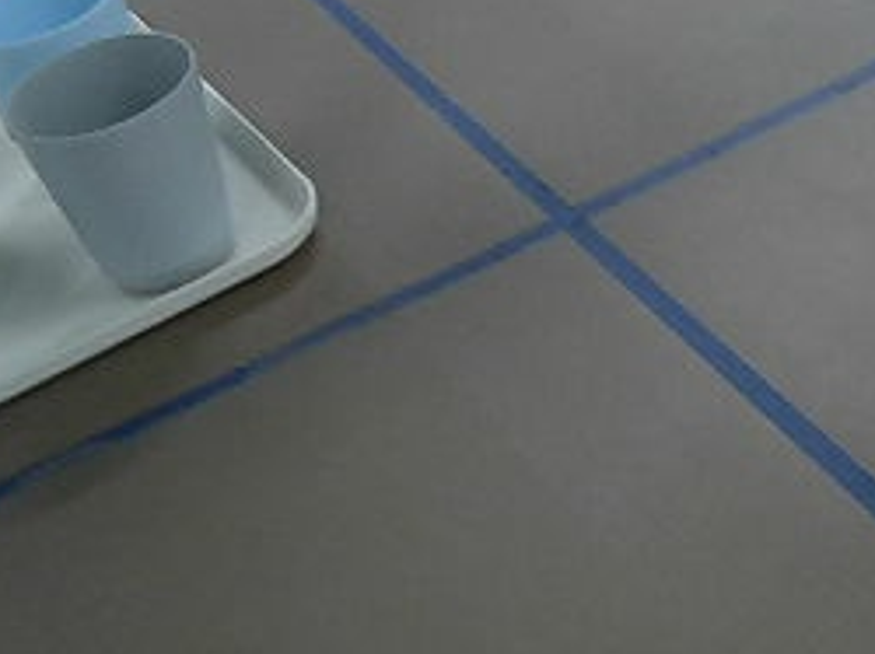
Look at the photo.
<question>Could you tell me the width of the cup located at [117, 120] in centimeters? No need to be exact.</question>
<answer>Around 7 centimetres, I'd say.</answer>
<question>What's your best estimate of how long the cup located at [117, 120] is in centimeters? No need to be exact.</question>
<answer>Roughly 10 centimetres at its longest.</answer>
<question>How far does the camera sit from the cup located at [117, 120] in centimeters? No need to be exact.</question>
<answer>About 66 centimetres from the camera.</answer>
